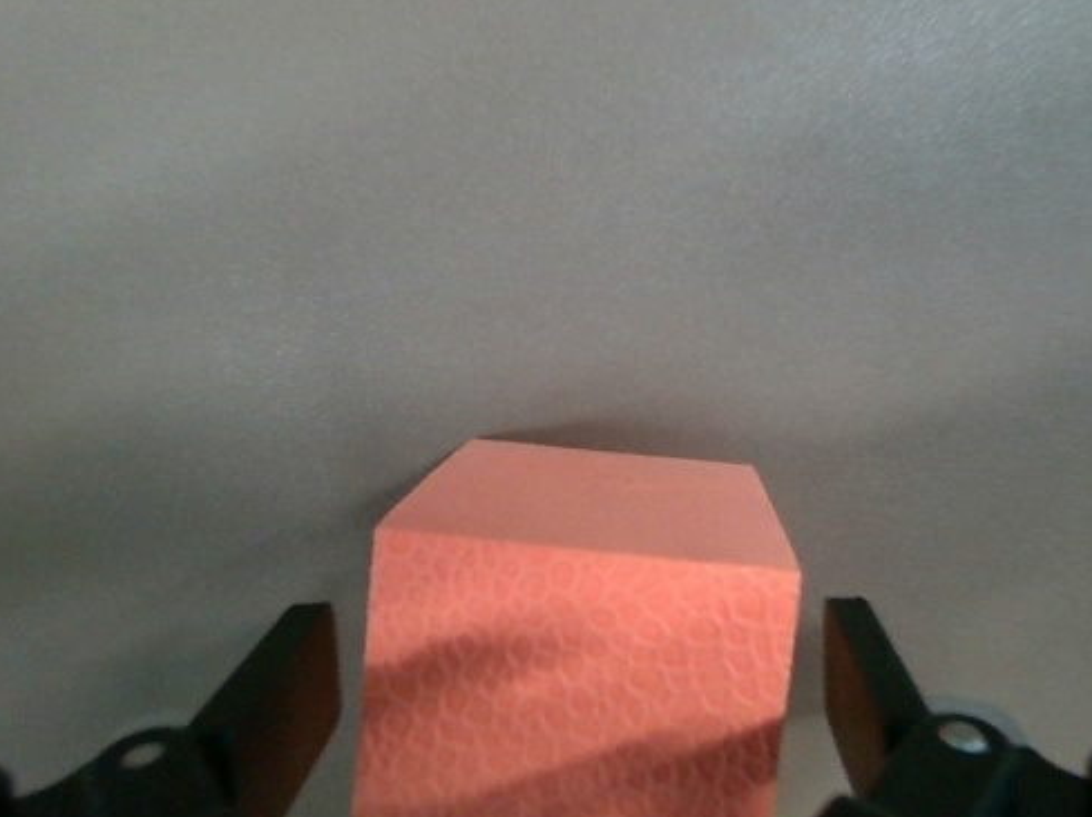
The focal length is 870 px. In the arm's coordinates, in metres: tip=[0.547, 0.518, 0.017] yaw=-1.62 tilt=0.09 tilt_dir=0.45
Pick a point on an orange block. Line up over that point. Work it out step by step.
Orange block: at (581, 626)
Going straight down, the gripper lands at: (582, 614)
Gap right in the picture ≈ 0.005 m
Gap up in the picture ≈ 0.017 m
Picture right, in the arm's axes = (cos(yaw), sin(yaw)) = (cos(-1.62), sin(-1.62)) = (-0.049, -0.999)
Picture up, in the arm's axes = (-sin(yaw), cos(yaw)) = (0.999, -0.049)
Move = gap right × picture right + gap up × picture up = 0.005 × (-0.049, -0.999) + 0.017 × (0.999, -0.049) = (0.017, -0.006) m
Target = tip + move = (0.547, 0.518) + (0.017, -0.006) = (0.564, 0.512) m
Distance to move = √(0.017² + (-0.006)²) = 0.018 m
Lined up to begin with (within 0.02 m)? 0.018 < 0.02, so yes
